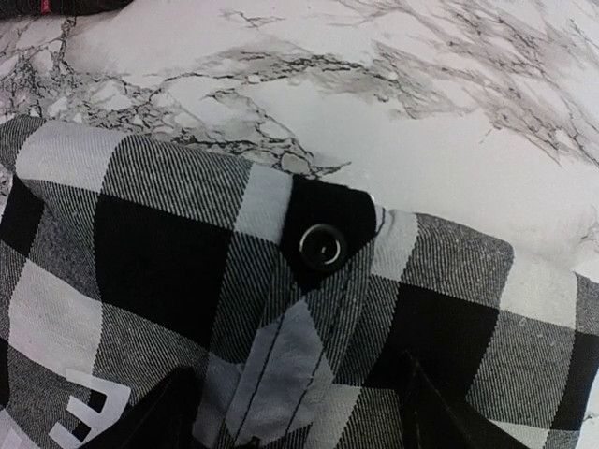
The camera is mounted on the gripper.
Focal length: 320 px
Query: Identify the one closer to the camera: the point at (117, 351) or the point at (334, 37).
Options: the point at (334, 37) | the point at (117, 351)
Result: the point at (117, 351)
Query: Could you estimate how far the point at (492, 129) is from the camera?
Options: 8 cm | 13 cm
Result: 13 cm
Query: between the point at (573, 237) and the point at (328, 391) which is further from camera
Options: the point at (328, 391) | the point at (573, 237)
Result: the point at (573, 237)
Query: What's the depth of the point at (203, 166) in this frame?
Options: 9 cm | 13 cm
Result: 9 cm
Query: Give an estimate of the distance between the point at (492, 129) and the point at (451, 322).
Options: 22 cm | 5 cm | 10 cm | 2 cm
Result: 10 cm
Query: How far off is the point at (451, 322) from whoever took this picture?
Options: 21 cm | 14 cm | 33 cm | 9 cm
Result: 9 cm
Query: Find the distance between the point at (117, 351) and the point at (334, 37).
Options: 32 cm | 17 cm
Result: 17 cm
